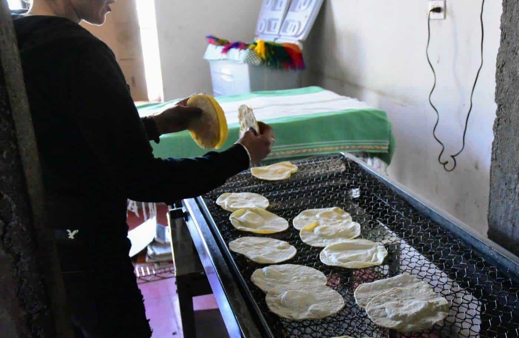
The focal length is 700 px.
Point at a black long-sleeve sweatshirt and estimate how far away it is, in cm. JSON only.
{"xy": [98, 136], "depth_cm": 133.7}
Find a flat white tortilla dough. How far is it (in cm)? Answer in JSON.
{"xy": [408, 308], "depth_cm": 145.8}
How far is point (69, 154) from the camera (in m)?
1.403
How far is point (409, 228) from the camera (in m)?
1.779
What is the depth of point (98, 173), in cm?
144.0
